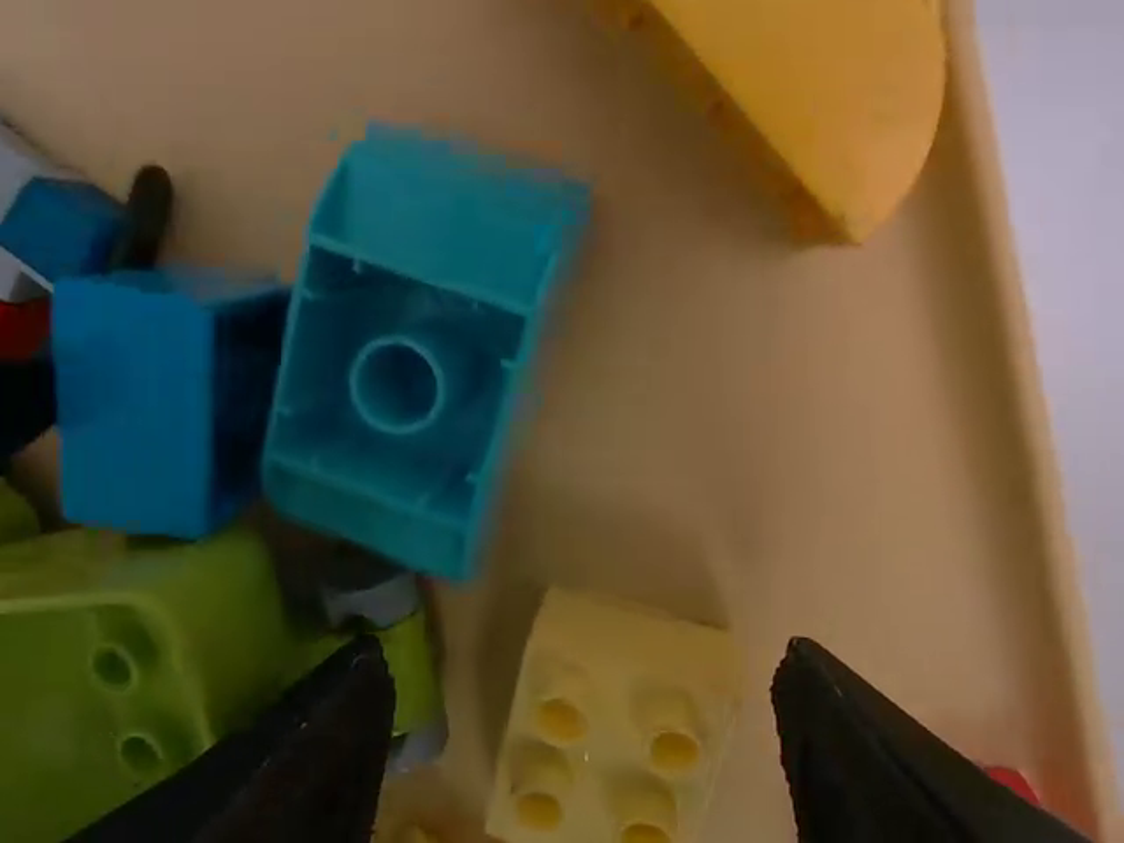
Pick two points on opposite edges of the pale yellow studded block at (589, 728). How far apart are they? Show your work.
Actual size ≈ 3.0 cm
Endpoints: (511, 710), (713, 758)
Apparent size = √((713 - 511)² + (758 - 710)²) = 208 px
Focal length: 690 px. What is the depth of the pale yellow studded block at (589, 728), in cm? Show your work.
Depth = focal length · actual size / apparent size = 690 · 3.0 / 208 = 10.0 cm
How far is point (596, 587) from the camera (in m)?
0.117
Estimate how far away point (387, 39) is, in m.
0.101
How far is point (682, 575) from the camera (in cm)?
11.4
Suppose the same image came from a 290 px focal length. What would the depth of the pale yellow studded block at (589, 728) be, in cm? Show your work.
Depth = focal length · actual size / apparent size = 290 · 3.0 / 208 = 4.2 cm
